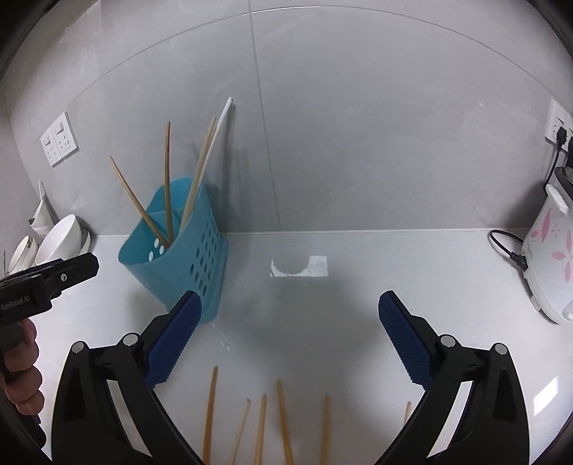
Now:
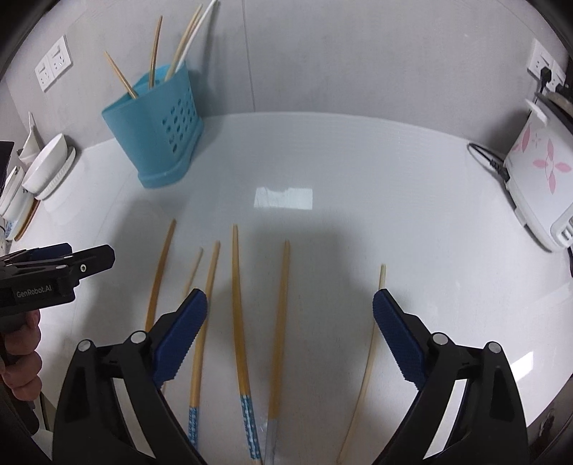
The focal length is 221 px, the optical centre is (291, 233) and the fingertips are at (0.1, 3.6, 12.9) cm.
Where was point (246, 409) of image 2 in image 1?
out of view
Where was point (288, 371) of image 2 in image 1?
out of view
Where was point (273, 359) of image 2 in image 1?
out of view
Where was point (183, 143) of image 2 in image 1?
[211, 281]
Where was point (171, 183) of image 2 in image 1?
[205, 322]
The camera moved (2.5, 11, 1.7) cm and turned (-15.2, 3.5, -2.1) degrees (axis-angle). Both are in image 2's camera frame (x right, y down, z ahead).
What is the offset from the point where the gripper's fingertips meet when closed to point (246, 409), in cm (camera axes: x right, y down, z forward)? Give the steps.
Same point in image 1: out of view, so can't triangulate
Estimated depth ≈ 13.2 cm
Right of the camera ≈ -3.6 cm
Down from the camera ≈ 14.2 cm
From the fingertips = (right, down, depth) − fingertips = (-3.6, 14.2, 13.2) − (0.1, 3.6, 12.9) = (-3.7, 10.6, 0.3) cm
Would the fingertips close on that exact spot? no
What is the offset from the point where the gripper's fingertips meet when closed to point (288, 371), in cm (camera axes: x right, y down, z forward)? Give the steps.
Same point in image 1: out of view, so can't triangulate
Estimated depth ≈ 15.2 cm
Right of the camera ≈ -0.3 cm
Down from the camera ≈ 11.2 cm
From the fingertips = (right, down, depth) − fingertips = (-0.3, 11.2, 15.2) − (0.1, 3.6, 12.9) = (-0.4, 7.6, 2.3) cm
Would the fingertips close on that exact spot? no
